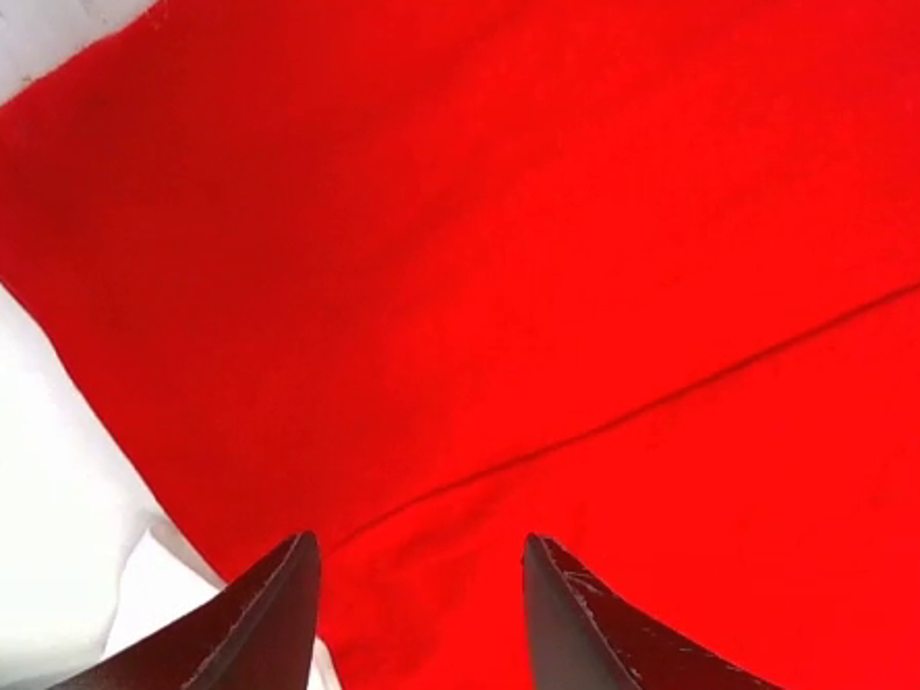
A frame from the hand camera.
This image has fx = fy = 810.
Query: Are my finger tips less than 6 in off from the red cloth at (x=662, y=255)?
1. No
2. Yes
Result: 2
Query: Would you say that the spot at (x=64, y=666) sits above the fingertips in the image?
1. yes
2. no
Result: 2
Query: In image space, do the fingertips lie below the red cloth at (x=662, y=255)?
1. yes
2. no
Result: 1
